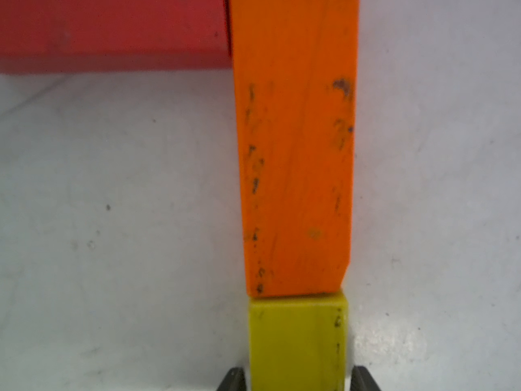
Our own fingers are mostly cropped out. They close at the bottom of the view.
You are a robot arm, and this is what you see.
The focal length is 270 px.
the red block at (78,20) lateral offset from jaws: Left 4.2 cm
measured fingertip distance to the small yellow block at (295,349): 2.6 cm
